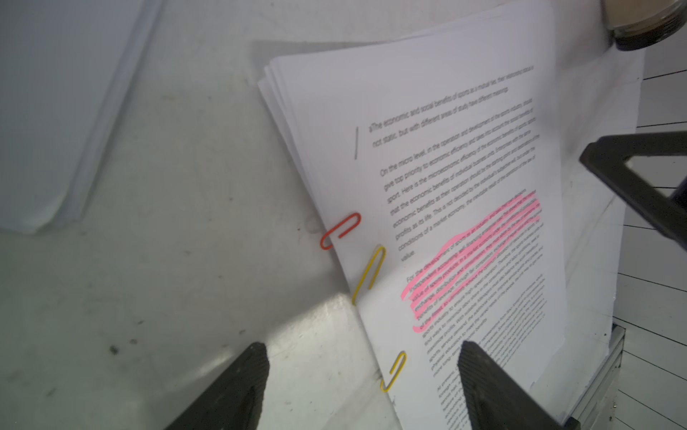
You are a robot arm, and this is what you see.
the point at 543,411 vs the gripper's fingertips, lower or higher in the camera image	Lower
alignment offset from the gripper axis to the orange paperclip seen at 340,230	Left: 0.3 inches / up: 1.4 inches
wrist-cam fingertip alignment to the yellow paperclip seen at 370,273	Right: 0.3 inches / up: 0.4 inches
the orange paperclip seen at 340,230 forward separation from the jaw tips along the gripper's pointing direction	1.2 inches
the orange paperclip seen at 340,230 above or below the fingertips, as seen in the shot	Above
